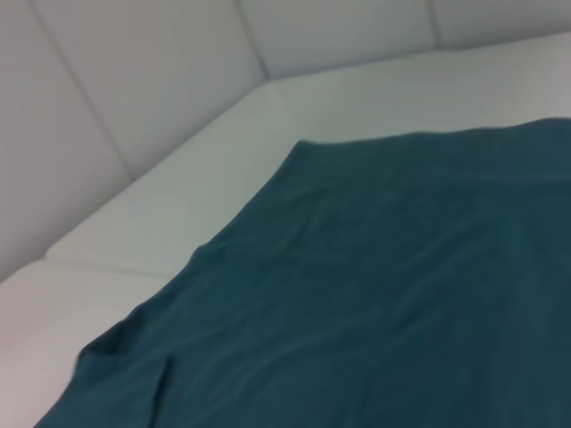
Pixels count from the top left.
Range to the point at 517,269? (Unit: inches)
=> About 15.9 in
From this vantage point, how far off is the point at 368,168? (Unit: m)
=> About 0.628 m
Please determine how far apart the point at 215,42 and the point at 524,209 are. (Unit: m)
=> About 0.755 m
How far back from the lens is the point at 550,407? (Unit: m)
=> About 0.303 m
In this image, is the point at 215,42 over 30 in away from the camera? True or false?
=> True
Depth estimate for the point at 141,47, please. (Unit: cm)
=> About 93.4 cm
